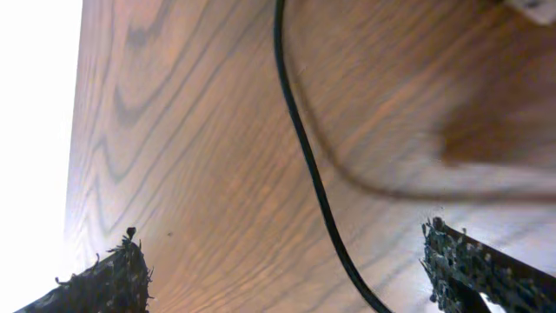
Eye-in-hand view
- measured depth of point <36, 296> (mm): 813
- measured depth of point <353, 157> (mm): 143
- measured depth of point <175, 18> (mm): 187
- measured depth of point <81, 112> (mm): 328
